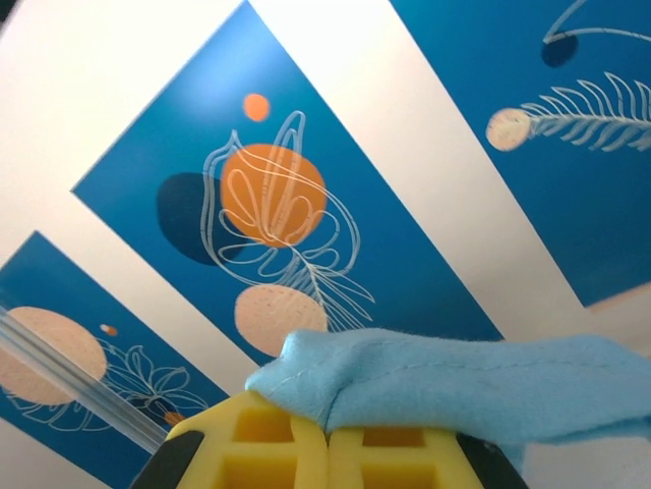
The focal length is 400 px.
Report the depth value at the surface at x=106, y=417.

35.0 in

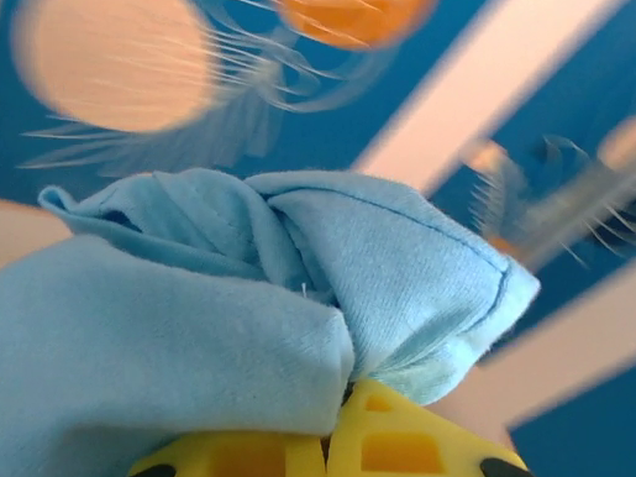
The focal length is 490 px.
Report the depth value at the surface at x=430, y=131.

24.3 in

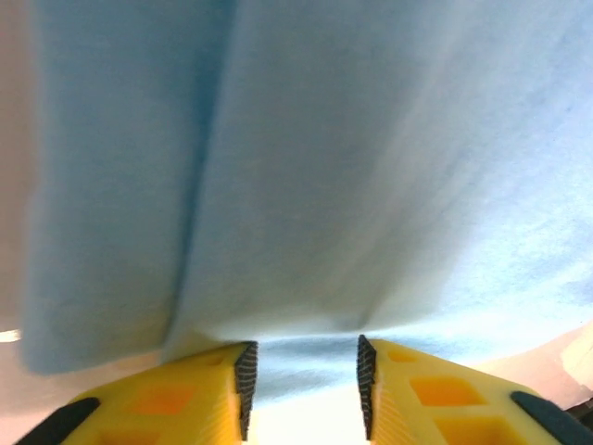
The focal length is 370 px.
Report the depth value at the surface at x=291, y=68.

2.4 in

